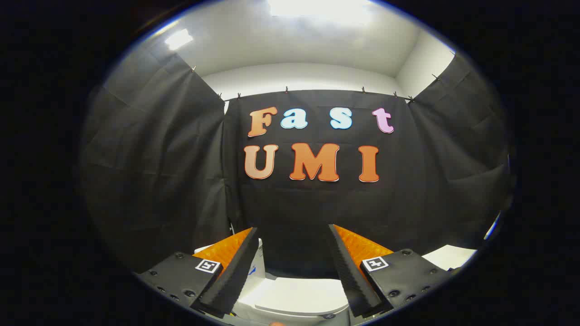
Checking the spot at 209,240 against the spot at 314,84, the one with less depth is the spot at 209,240.
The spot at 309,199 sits 1085 mm from the camera.
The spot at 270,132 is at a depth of 1253 mm.
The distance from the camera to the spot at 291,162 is 1163 mm.
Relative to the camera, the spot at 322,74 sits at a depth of 1676 mm.
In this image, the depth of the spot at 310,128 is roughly 1181 mm.
